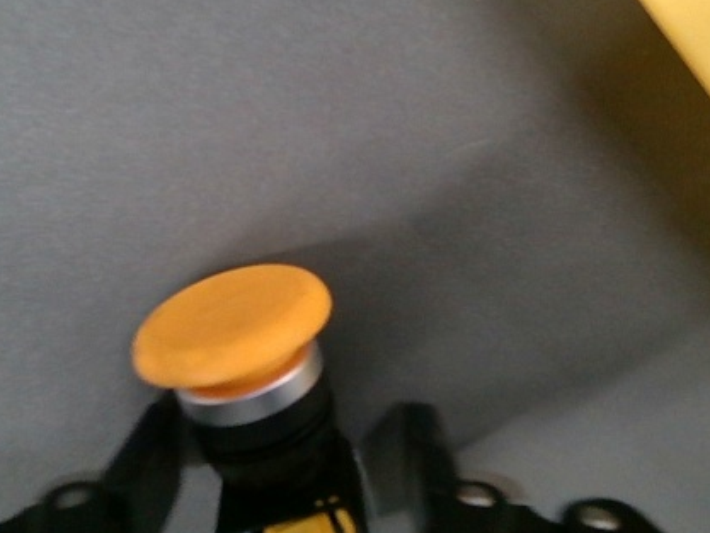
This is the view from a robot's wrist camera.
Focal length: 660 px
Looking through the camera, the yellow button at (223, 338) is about 0.112 meters away.
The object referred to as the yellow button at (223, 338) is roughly 0.037 meters long.
